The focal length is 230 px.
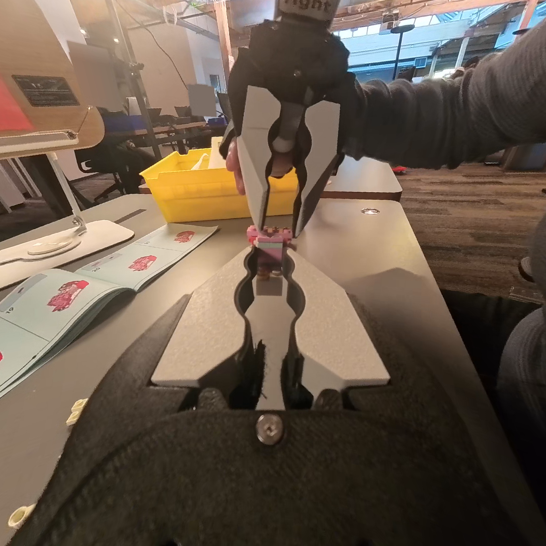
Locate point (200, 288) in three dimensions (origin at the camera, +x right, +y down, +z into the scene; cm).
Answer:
(-3.1, 0.7, 9.8)

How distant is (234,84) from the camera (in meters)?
0.157

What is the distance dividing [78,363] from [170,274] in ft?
0.464

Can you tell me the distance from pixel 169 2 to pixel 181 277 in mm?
7441

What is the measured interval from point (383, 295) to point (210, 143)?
343.7 cm

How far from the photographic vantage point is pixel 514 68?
0.242 meters

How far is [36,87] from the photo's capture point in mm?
349

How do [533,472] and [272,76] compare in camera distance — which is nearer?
[272,76]

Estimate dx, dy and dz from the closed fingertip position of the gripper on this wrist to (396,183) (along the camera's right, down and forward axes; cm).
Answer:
(31.3, -21.3, 42.9)

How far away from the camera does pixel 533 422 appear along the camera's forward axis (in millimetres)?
202

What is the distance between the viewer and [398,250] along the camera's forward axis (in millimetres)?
335

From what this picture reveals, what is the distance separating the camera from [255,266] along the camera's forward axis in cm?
13.0

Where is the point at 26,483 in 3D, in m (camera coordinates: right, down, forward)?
(-0.150, 0.128, 0.139)

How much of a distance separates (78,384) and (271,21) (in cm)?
32.1

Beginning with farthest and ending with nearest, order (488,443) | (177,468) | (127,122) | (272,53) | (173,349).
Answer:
(127,122)
(272,53)
(488,443)
(173,349)
(177,468)

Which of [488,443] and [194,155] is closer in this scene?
[488,443]

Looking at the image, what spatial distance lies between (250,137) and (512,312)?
413 millimetres

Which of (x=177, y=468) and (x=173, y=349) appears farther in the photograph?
(x=173, y=349)

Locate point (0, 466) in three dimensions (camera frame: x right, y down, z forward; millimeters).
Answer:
(-175, 124, 147)

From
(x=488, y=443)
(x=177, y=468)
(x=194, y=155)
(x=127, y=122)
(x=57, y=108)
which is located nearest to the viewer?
(x=177, y=468)

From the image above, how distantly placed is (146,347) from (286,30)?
0.226 metres

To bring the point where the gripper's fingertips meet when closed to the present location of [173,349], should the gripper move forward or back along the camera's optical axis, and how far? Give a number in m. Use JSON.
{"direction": "back", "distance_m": 0.080}

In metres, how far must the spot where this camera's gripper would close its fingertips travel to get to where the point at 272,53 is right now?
0.140

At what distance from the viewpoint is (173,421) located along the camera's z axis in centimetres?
5.2

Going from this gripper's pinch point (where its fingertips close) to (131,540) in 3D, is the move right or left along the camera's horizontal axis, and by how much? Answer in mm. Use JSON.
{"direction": "left", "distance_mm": 23}

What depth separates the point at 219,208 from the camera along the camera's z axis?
1.500 ft

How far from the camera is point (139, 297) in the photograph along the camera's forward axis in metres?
0.282
